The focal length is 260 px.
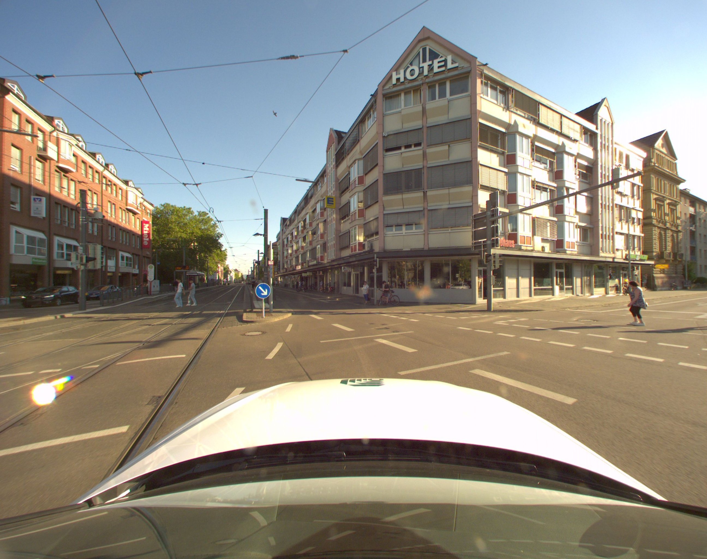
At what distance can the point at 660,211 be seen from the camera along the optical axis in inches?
1400

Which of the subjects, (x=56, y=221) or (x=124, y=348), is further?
(x=56, y=221)

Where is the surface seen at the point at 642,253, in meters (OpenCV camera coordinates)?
(33.67, -2.82, 31.39)

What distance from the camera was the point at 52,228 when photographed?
26255mm

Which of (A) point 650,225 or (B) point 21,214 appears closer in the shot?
(B) point 21,214

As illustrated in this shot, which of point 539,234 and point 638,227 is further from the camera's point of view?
point 638,227

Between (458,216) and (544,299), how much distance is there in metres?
9.59

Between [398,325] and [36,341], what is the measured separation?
10045 mm

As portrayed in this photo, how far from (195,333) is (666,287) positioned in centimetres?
5285

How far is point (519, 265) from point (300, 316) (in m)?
17.9

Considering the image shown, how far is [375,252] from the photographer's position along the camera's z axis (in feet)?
64.7

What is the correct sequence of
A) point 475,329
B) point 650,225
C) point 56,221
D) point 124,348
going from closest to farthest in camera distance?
1. point 124,348
2. point 475,329
3. point 56,221
4. point 650,225

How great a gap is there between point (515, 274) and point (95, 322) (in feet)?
80.8

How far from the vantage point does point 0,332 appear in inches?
323

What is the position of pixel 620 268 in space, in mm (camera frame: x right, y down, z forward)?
(28950, -992, 29197)

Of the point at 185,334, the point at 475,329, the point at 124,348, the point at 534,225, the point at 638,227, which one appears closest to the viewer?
the point at 124,348

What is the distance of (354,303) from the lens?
63.4 feet

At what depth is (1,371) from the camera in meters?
4.54

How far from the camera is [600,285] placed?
28173 millimetres

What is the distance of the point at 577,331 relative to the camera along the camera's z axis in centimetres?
795

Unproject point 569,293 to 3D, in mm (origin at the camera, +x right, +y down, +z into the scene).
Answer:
(19183, 1371, 24050)

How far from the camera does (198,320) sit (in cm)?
1050

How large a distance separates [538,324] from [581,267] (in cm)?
2184
